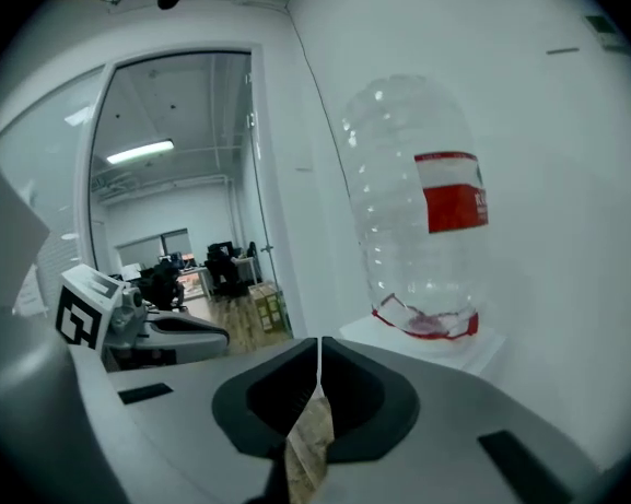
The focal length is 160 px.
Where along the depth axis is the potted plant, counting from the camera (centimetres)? Potted plant not visible
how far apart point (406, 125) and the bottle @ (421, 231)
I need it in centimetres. 14
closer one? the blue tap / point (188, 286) Not visible
